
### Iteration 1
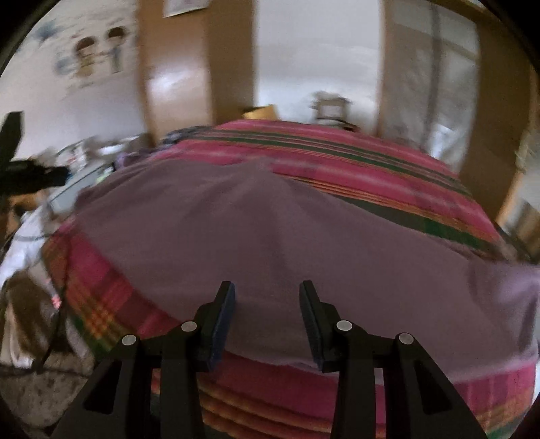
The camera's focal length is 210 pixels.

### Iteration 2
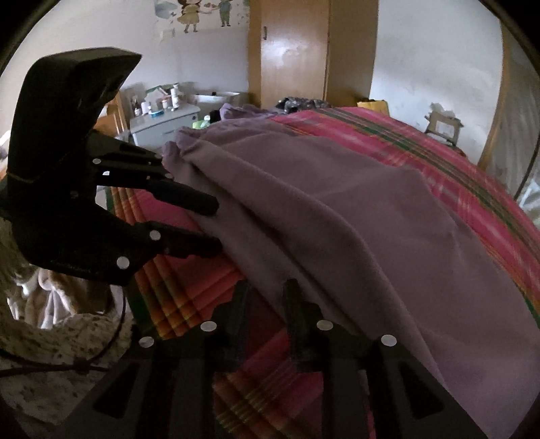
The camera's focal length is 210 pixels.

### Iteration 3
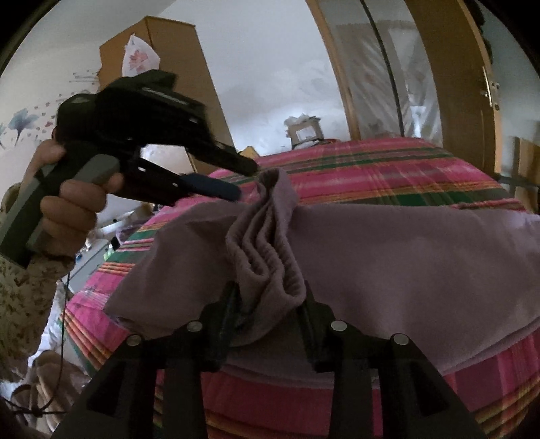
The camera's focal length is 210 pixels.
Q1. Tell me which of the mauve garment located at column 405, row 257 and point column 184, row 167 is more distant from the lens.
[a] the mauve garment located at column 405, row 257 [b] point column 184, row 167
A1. b

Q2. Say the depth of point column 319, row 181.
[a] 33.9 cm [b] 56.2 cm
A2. a

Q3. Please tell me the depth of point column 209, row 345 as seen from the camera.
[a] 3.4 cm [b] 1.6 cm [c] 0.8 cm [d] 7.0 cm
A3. d

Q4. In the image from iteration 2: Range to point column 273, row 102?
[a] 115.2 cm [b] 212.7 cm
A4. a

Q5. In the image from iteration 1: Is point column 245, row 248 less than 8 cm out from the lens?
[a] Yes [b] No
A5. b

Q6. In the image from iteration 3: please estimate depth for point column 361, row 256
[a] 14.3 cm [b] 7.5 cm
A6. a

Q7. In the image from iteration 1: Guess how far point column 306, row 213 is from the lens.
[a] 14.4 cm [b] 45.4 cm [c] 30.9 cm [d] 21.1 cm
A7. d

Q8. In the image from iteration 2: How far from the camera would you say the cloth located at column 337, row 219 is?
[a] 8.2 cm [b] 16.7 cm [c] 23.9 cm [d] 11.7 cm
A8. d

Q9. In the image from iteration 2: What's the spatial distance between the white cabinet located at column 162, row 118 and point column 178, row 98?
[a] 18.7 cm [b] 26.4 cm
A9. b

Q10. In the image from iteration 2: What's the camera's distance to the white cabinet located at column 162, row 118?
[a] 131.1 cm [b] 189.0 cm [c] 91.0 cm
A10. c

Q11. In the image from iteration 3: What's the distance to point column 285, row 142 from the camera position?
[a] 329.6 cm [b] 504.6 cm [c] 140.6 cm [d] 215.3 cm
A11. c

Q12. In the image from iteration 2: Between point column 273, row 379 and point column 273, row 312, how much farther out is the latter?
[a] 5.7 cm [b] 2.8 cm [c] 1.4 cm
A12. b

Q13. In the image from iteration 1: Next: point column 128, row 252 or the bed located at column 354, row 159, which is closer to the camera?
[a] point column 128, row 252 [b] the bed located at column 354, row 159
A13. a

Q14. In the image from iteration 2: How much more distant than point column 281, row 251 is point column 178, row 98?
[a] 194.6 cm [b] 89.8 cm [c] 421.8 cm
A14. b

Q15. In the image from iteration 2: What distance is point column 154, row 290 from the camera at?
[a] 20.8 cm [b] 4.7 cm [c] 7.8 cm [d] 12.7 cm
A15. d

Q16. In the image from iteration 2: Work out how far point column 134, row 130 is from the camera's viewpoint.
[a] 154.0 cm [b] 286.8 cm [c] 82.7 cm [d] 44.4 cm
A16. c

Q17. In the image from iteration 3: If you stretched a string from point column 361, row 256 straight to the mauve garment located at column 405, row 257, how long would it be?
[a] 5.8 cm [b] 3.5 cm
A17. b

